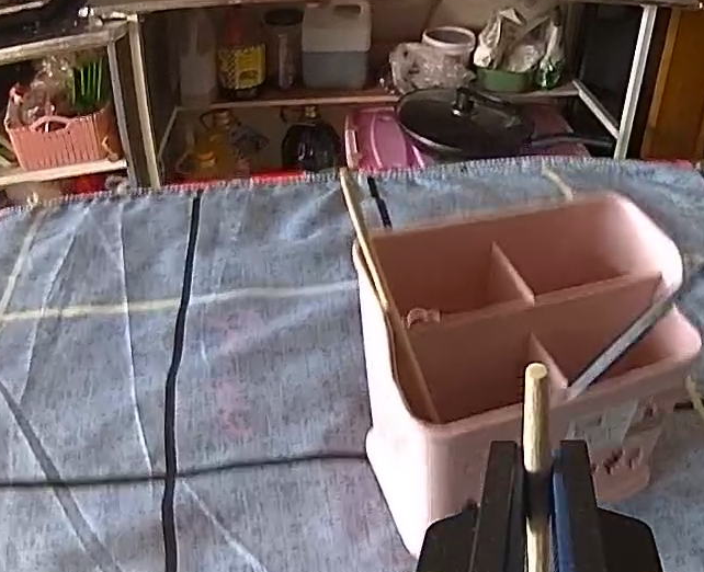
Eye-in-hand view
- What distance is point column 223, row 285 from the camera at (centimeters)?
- 50.4 centimeters
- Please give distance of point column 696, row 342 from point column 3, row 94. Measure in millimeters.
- 1414 millimeters
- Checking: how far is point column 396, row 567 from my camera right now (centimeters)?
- 32.2 centimeters
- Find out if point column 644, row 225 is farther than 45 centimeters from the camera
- No
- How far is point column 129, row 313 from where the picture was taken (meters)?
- 0.483 meters
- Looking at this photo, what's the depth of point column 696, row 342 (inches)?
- 11.4 inches
